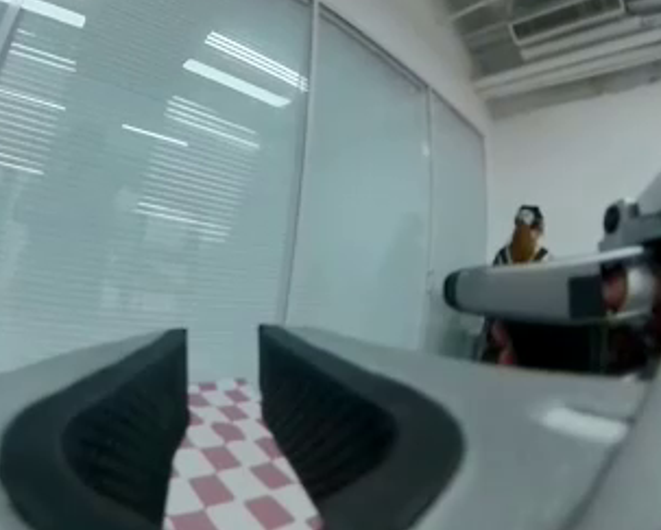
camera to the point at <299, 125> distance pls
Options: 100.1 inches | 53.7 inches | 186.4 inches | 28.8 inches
53.7 inches

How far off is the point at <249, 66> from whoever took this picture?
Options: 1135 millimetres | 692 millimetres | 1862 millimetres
1135 millimetres

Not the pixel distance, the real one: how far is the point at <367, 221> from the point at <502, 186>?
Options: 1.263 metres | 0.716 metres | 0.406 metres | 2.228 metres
2.228 metres

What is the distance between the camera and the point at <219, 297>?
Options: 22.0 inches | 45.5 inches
45.5 inches

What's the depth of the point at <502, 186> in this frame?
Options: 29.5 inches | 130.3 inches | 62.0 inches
130.3 inches

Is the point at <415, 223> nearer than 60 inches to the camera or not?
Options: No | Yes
No

